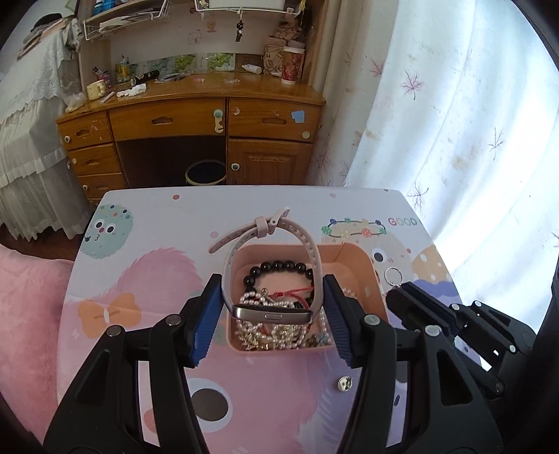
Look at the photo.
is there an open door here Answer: no
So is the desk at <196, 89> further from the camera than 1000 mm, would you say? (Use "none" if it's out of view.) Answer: no
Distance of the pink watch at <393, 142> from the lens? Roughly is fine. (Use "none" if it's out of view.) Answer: none
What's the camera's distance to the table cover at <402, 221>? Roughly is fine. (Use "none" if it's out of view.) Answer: about 391 mm
